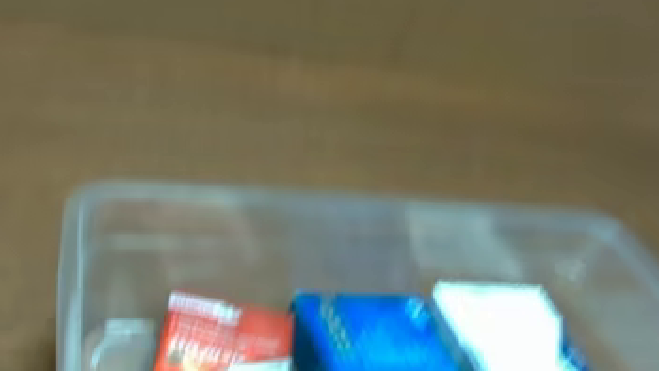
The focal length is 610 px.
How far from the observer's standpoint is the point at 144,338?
1.096 feet

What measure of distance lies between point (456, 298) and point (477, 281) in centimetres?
2.5

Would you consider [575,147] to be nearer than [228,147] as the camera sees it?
No

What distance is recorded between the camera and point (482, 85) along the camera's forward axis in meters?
0.764

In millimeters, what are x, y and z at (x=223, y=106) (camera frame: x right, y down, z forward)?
(-97, -71, 553)

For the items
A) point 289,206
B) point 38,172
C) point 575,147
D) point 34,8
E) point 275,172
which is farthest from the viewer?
point 575,147

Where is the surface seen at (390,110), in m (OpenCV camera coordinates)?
(0.059, -0.075, 0.647)

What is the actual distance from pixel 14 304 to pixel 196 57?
35.0 centimetres

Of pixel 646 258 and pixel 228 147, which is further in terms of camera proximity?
pixel 228 147

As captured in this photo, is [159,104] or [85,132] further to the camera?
[159,104]

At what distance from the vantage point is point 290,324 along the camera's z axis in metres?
0.338

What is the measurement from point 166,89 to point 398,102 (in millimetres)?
246

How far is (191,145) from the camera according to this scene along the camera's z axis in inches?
19.36

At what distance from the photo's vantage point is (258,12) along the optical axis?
63.4cm

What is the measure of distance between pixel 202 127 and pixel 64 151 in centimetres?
12.3

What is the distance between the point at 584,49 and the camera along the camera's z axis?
78.6 centimetres

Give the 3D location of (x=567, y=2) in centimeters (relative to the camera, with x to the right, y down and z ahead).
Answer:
(25.4, -19.7, 73.6)

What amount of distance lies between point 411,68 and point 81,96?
1.257ft

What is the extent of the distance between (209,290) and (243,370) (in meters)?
0.054

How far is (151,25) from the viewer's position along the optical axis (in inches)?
23.92

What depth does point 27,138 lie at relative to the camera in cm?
43.4

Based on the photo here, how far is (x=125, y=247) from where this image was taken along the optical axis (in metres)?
0.291

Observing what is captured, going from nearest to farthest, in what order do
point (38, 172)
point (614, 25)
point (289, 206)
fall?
point (289, 206) < point (38, 172) < point (614, 25)
